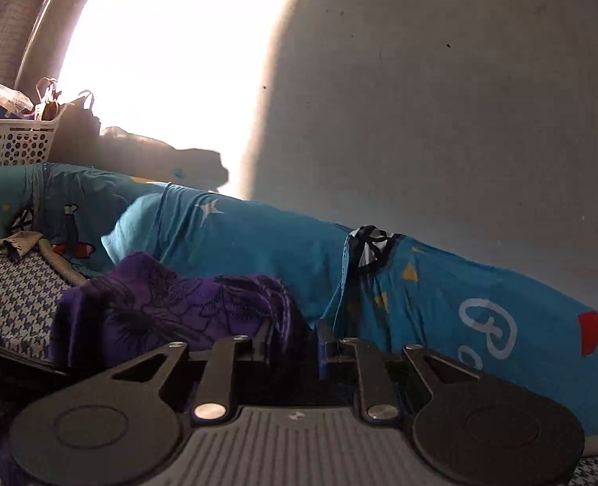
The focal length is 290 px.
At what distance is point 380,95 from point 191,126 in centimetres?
31.2

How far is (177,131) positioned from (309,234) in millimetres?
326

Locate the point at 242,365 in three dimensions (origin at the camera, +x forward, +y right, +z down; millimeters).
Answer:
(84, -17, 37)

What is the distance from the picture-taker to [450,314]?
275mm

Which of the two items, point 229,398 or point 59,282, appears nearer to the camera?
point 229,398

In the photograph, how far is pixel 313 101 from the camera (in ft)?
1.269

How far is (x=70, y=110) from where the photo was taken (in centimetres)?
54.0

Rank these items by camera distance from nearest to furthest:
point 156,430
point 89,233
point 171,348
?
1. point 156,430
2. point 171,348
3. point 89,233

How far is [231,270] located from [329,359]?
0.269 metres

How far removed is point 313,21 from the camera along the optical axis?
1.202 ft

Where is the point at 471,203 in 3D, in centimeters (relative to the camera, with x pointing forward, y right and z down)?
(33.7, 22.5, -5.3)

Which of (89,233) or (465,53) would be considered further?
(89,233)

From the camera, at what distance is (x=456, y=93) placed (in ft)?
1.052

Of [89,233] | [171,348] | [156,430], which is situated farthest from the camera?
[89,233]

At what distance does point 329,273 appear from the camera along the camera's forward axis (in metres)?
0.314

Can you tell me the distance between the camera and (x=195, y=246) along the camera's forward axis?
363mm

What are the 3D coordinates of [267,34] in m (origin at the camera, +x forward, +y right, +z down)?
(0.393, -0.049, -0.343)

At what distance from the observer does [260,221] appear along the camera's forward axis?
0.355 m

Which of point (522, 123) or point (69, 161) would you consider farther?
point (69, 161)

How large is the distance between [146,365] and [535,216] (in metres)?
0.441

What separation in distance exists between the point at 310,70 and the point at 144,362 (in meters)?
0.426

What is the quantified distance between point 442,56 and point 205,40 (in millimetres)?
404

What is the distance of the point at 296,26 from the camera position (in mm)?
377
